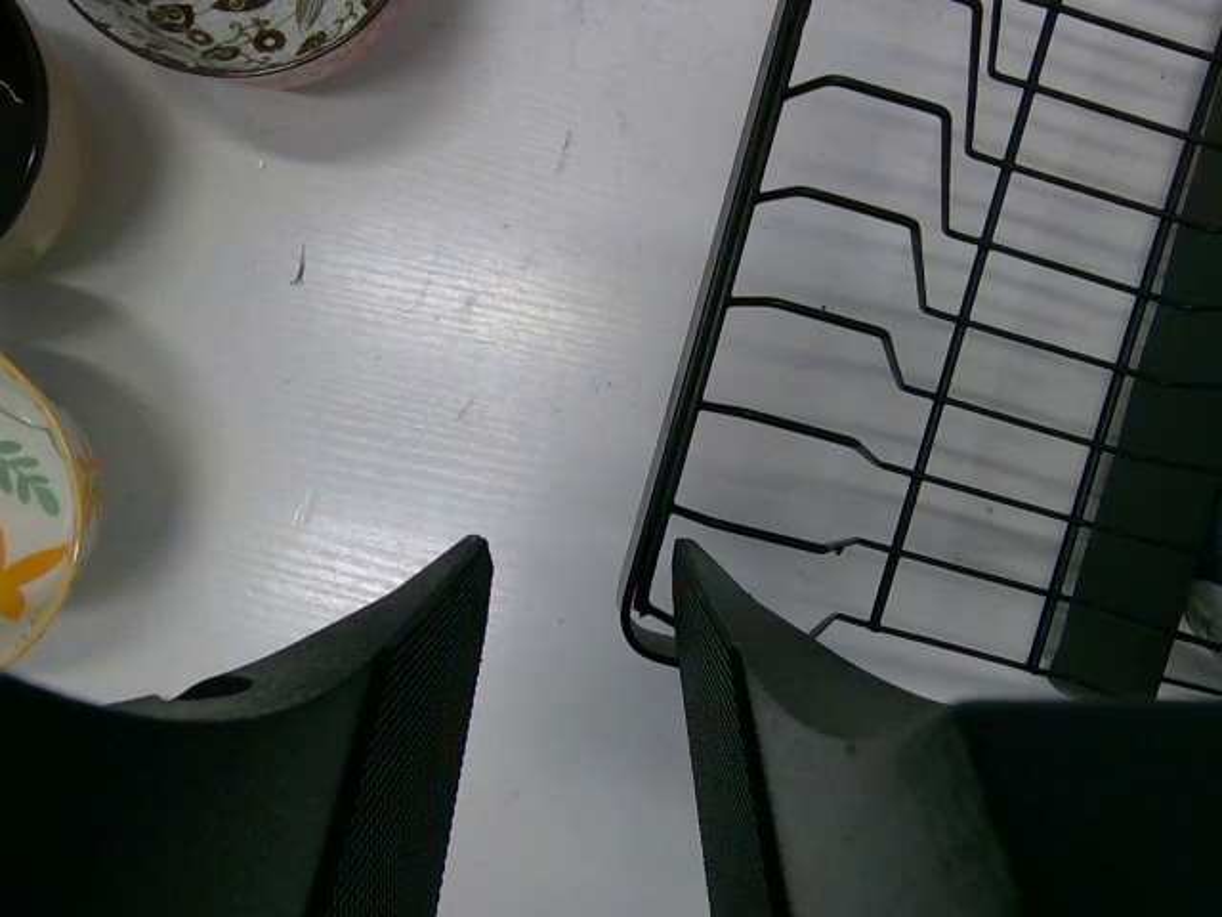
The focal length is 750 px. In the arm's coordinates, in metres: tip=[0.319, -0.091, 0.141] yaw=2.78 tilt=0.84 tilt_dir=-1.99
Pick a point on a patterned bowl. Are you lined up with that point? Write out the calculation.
Patterned bowl: pixel (41, 520)
Where the gripper would land if it went straight down: (572, 493)
Gap right in the image ≈ -0.194 m
Gap up in the image ≈ -0.010 m
Image right, in the arm's axes = (cos(yaw), sin(yaw)) = (cos(2.78), sin(2.78)) = (-0.935, 0.354)
Image up, in the arm's axes = (-sin(yaw), cos(yaw)) = (-0.354, -0.935)
Move = gap right × image right + gap up × image up = -0.194 × (-0.935, 0.354) + (-0.010) × (-0.354, -0.935) = (0.185, -0.059) m
New position = tip + move = (0.319, -0.091) + (0.185, -0.059) = (0.504, -0.150) m
Length of the move = √(0.185² + (-0.059)²) = 0.194 m
Lined up (within 0.02 m)? 0.194 ≥ 0.02, so no
